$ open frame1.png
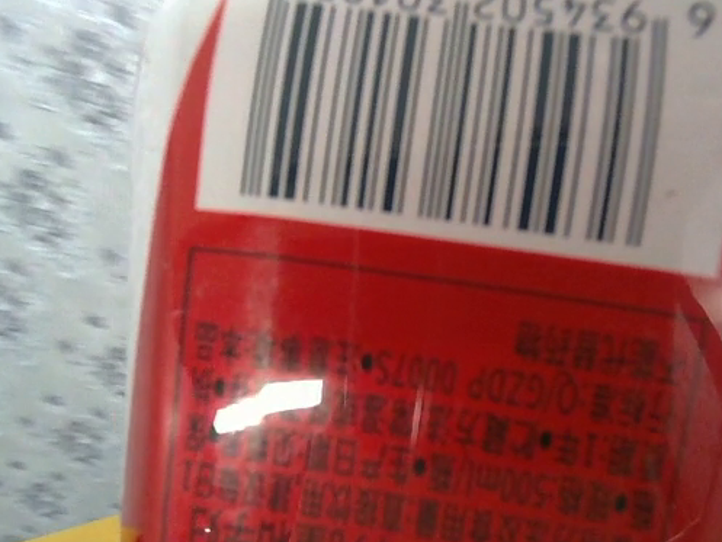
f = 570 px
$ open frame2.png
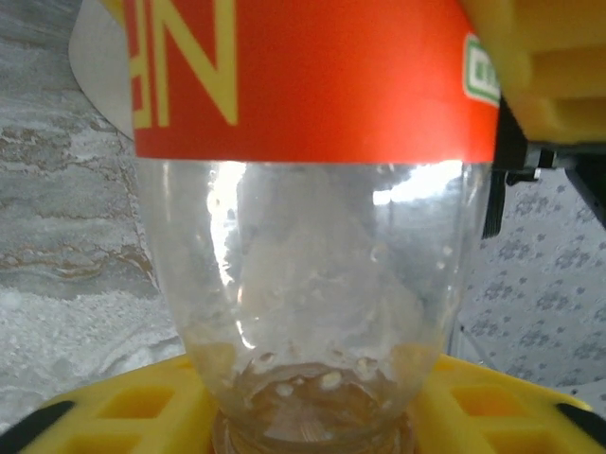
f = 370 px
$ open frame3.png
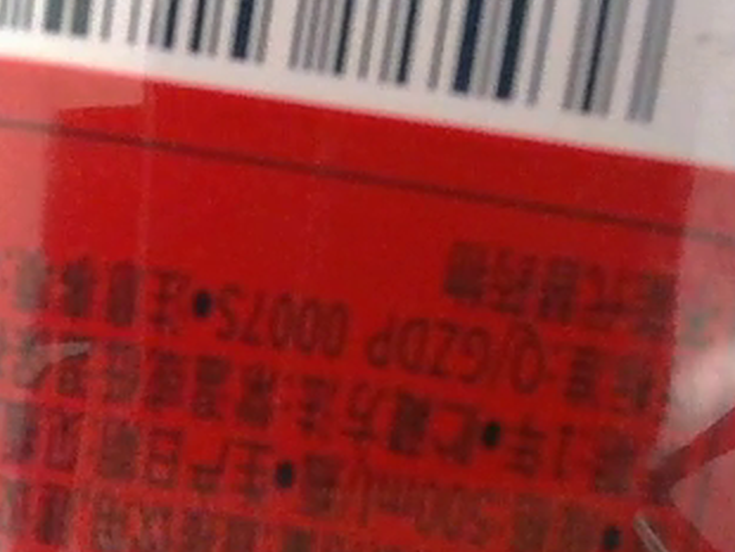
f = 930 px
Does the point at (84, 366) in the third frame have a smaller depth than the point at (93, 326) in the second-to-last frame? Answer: yes
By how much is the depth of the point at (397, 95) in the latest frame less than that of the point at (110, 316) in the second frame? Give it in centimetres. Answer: 22.8 centimeters
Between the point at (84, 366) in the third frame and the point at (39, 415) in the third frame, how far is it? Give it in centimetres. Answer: 0.4 centimeters
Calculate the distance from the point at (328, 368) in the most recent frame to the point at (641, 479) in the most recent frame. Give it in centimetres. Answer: 1.8 centimeters
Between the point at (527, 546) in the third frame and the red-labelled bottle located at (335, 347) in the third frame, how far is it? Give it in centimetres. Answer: 1.5 centimeters
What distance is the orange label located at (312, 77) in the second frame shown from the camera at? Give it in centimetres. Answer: 4.7 centimeters
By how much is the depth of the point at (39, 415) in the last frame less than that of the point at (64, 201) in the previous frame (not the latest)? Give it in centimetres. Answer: 24.8 centimeters
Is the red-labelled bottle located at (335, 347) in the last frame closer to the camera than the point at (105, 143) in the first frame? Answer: yes
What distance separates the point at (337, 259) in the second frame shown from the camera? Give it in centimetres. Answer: 5.9 centimeters
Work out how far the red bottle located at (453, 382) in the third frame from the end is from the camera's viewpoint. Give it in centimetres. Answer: 5.1 centimeters
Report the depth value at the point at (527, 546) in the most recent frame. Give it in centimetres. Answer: 5.3 centimeters
